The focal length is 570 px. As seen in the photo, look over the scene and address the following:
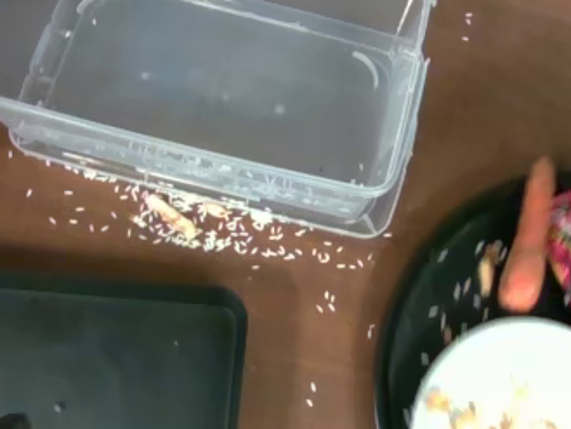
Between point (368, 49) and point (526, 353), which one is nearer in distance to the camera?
point (526, 353)

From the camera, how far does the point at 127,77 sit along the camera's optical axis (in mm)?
494

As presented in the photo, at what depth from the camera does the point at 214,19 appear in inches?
20.17

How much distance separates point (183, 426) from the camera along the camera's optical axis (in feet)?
1.346

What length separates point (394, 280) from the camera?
17.78 inches

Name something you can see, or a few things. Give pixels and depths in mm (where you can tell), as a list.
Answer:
- flat black tray (21, 382): 415 mm
- clear tub (195, 85)

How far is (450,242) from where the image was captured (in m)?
0.456

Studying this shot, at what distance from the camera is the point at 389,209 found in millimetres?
463

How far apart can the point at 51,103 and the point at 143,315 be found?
19.8 cm

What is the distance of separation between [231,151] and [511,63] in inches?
10.69

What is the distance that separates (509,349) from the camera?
42.9 centimetres

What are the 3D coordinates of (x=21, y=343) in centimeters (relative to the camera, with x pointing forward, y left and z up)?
(42.3, 19.5, -9.6)

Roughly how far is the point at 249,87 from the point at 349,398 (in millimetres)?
271

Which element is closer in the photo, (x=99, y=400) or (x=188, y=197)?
(x=99, y=400)

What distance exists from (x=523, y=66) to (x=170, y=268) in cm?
36.5

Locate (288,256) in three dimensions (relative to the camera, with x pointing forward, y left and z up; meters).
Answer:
(0.455, -0.003, -0.034)

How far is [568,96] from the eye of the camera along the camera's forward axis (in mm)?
509

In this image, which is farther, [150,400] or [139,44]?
[139,44]
